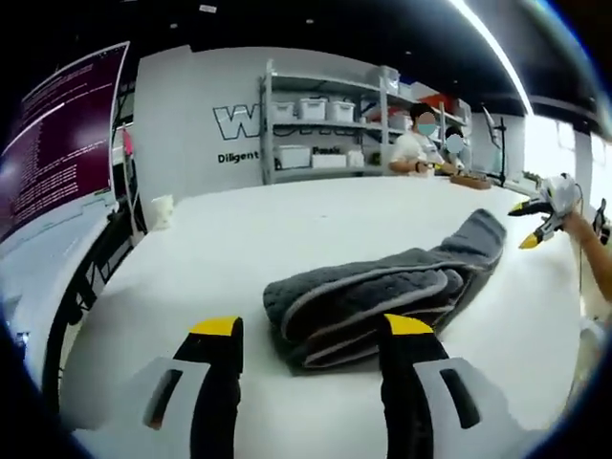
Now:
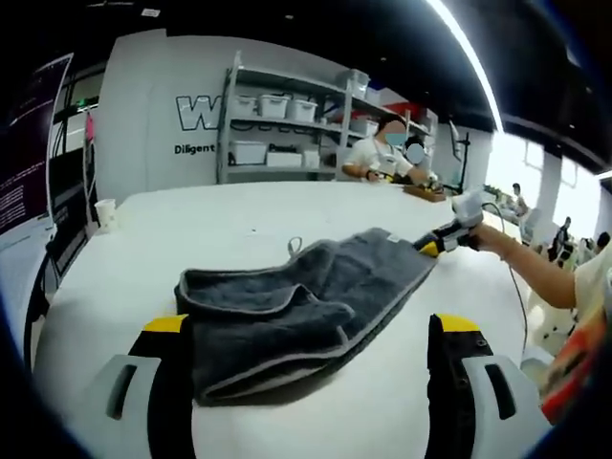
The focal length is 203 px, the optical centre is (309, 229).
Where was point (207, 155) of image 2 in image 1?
[252, 162]
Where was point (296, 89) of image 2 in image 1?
[331, 91]
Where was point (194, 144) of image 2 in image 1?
[237, 153]
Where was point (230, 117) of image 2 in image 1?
[272, 122]
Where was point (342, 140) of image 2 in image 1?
[384, 137]
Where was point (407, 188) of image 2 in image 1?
[454, 179]
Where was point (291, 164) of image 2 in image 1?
[336, 166]
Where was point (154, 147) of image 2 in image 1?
[197, 158]
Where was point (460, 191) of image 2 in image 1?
[502, 179]
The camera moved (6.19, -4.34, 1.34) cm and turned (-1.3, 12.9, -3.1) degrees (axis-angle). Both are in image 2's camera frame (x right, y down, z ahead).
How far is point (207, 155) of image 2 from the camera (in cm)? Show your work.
Same point in image 1: (252, 162)
Lens distortion: too large to triangulate
Depth ≈ 220.5 cm
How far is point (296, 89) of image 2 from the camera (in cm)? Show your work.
Same point in image 1: (331, 91)
Lens distortion: too large to triangulate
Depth ≈ 232.9 cm
